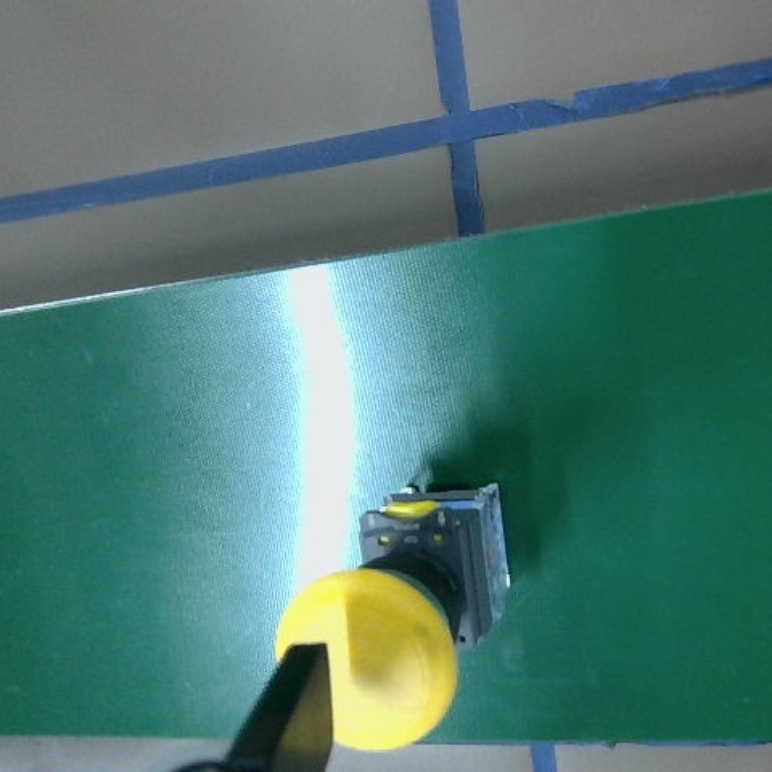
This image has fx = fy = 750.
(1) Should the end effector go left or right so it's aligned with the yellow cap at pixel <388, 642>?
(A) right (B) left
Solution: B
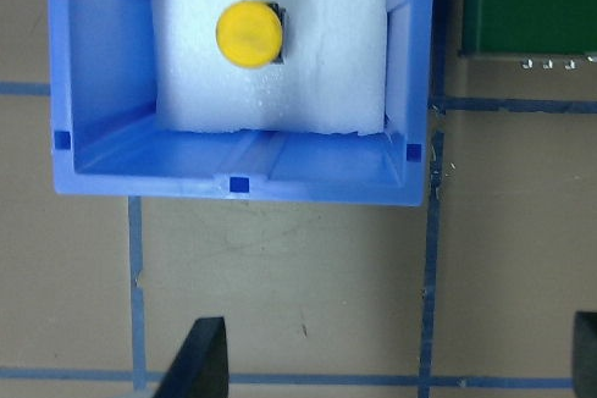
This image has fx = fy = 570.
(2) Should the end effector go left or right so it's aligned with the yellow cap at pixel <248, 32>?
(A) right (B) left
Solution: B
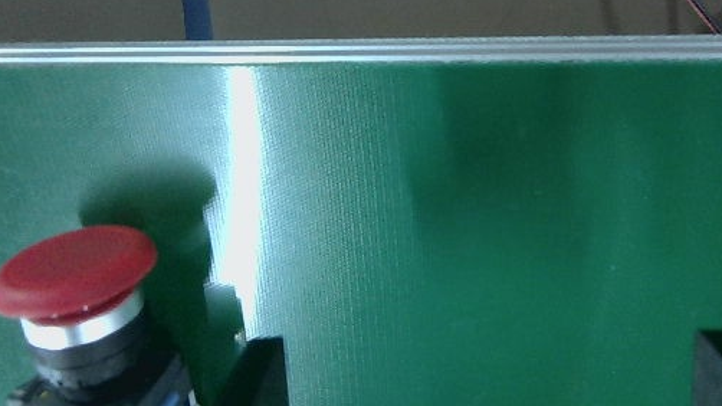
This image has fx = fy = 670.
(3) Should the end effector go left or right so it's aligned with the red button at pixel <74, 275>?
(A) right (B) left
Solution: B
